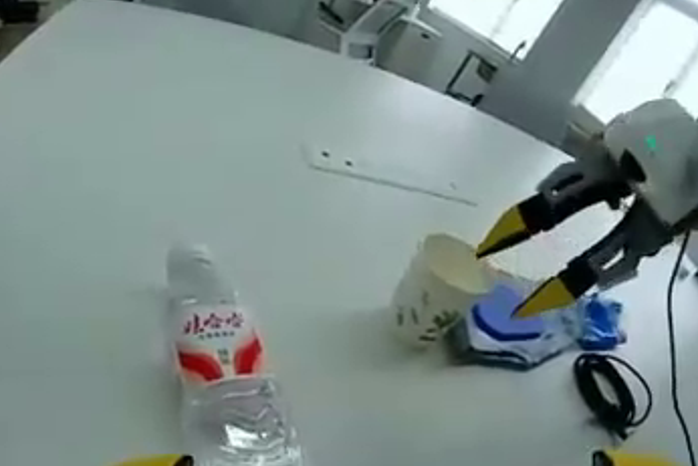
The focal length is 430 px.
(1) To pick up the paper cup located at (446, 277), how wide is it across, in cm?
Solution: 5.5 centimetres
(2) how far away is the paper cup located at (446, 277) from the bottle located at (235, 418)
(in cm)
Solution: 18.1 centimetres
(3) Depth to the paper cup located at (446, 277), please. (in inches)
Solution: 12.3 inches
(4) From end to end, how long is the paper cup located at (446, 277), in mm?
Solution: 90 millimetres
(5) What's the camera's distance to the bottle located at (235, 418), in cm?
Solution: 19.2 centimetres
